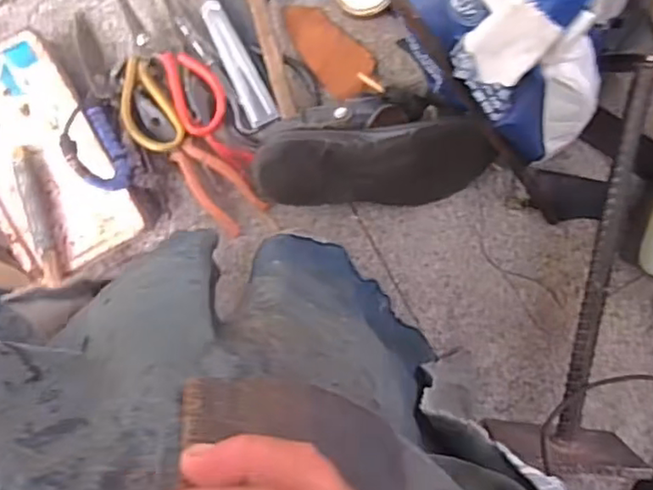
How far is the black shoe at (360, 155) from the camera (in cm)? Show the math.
Opposite edges: (255, 149), (493, 149)
Real span across the view ≈ 24.8 cm
Span in pixels = 493 − 255 = 238 px
Focal length ≈ 610 px
Depth = focal length × real span / span in pixels = 610 × 24.8 / 238 = 63.6 cm
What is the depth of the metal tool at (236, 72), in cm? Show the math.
Opposite edges: (205, 0), (268, 125)
Real span across the view ≈ 14.9 cm
Span in pixels = √((268 − 205)² + (125 − 0)²) = 140 px
Depth = focal length × real span / span in pixels = 610 × 14.9 / 140 = 64.9 cm
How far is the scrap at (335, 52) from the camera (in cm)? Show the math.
Opposite edges: (292, 4), (358, 96)
Real span across the view ≈ 12.5 cm
Span in pixels = √((358 − 292)² + (96 − 4)²) = 113 px
Depth = focal length × real span / span in pixels = 610 × 12.5 / 113 = 67.5 cm
